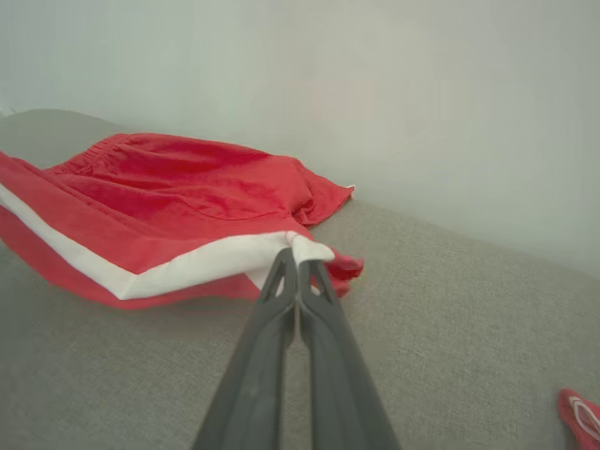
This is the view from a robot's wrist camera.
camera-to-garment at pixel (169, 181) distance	357 mm
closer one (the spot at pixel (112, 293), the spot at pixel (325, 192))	the spot at pixel (112, 293)
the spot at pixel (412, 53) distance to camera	403 mm
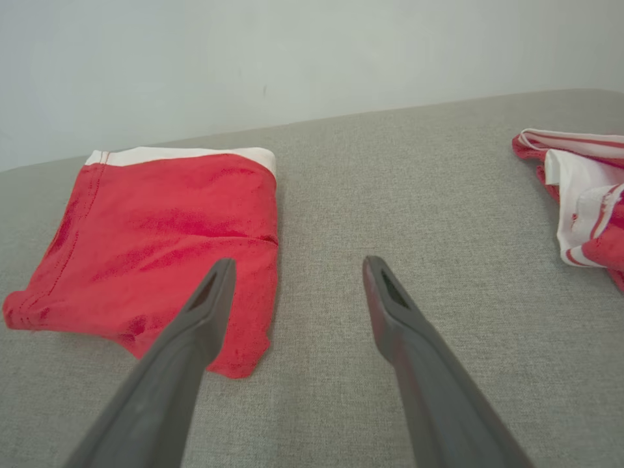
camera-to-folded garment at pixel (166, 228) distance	231 mm
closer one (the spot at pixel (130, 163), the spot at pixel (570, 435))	the spot at pixel (570, 435)
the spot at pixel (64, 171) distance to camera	429 mm
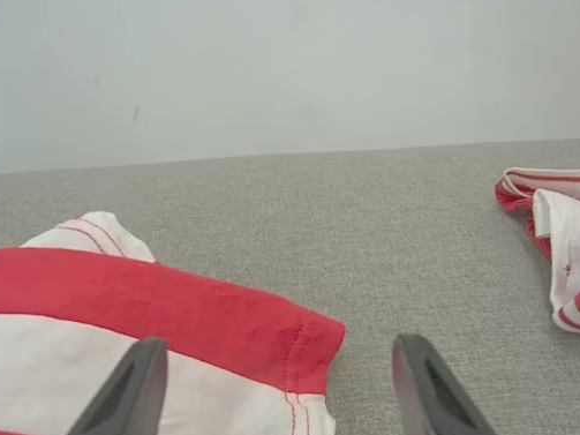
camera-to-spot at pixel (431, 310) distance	265 mm
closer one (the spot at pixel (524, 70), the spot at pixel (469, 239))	the spot at pixel (469, 239)
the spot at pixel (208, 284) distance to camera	217 mm
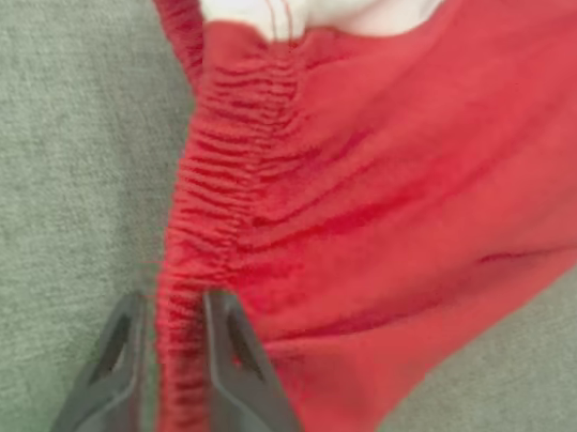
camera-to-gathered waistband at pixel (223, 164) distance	116 mm
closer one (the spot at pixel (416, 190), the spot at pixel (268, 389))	the spot at pixel (268, 389)
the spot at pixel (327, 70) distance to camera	131 mm
